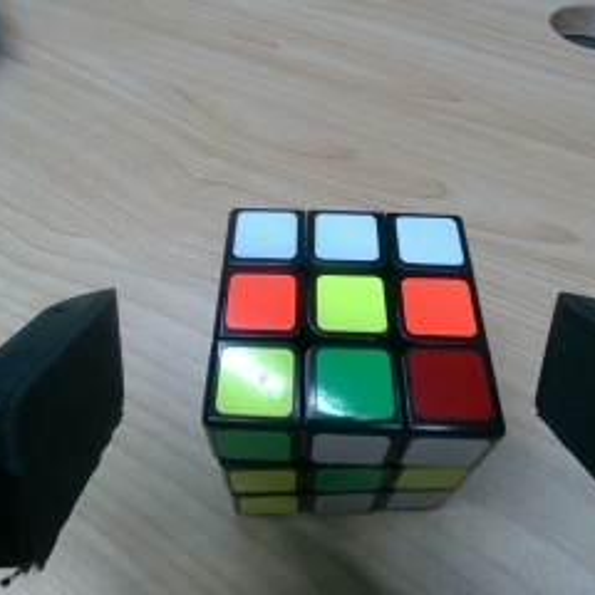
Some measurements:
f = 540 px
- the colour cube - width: 53 millimeters
